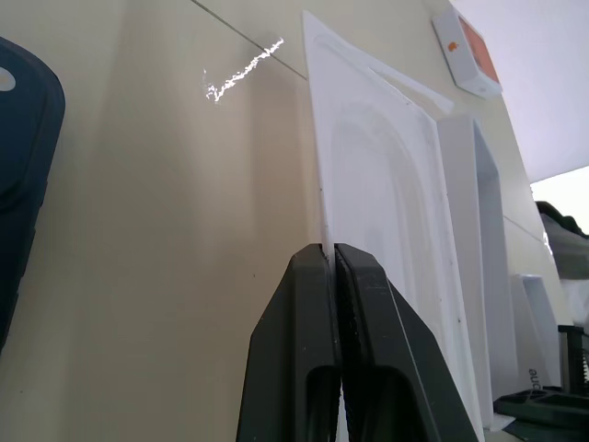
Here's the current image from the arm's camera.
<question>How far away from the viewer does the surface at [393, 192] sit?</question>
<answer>about 16.6 centimetres</answer>
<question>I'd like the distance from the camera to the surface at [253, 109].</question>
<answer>about 15.8 centimetres</answer>
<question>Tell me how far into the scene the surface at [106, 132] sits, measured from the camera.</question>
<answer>about 10.7 centimetres</answer>
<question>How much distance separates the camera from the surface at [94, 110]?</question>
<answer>about 10.6 centimetres</answer>
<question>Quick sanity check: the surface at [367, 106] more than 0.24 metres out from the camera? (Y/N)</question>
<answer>N</answer>
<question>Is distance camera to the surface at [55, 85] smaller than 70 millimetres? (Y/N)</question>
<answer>N</answer>
